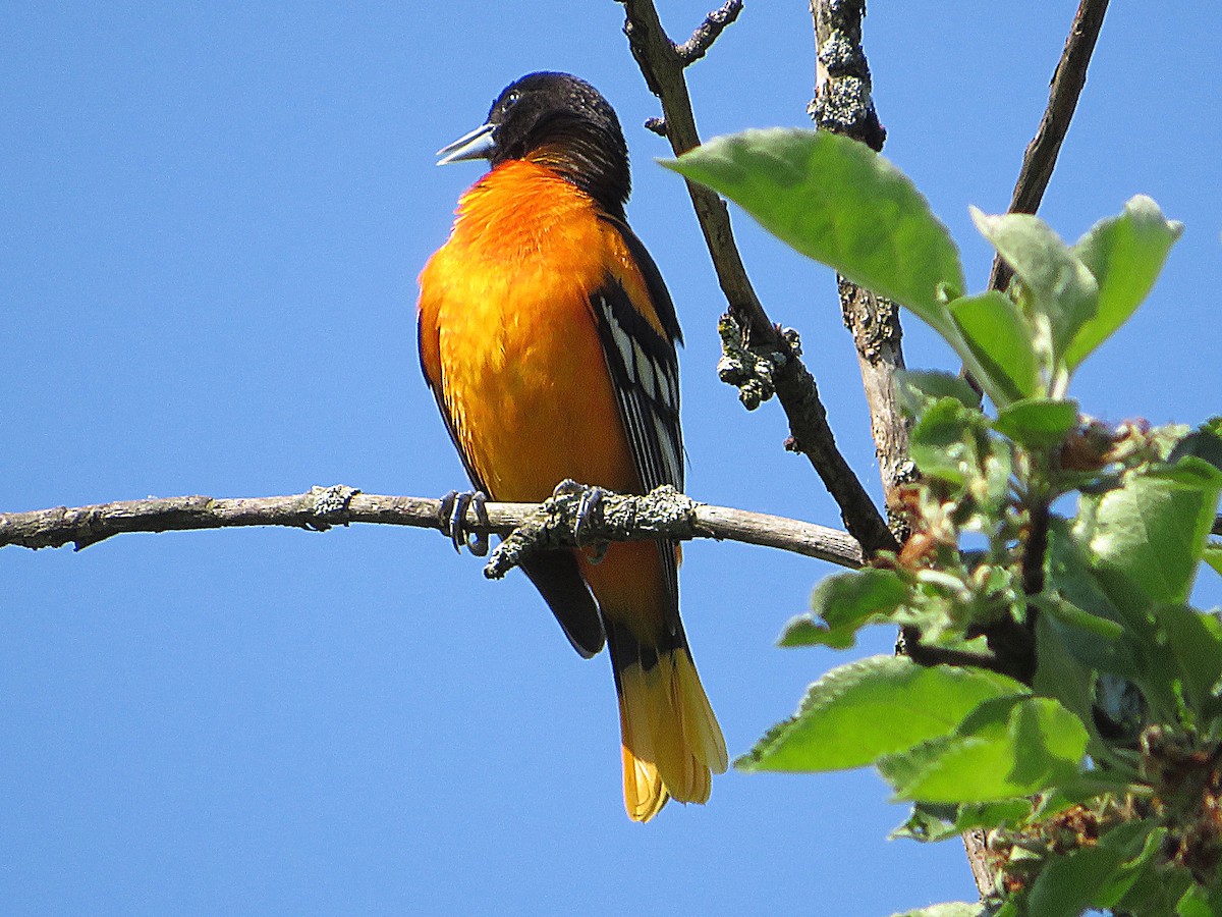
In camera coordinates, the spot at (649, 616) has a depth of 0.466m.
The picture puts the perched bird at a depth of 0.430m.
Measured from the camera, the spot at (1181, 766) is 0.222m away.
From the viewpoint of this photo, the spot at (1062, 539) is 0.221m away.
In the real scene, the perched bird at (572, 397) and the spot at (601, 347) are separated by 0.013m, point to point.
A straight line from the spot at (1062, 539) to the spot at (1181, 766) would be 0.030m long.
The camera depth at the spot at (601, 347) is 0.433m.
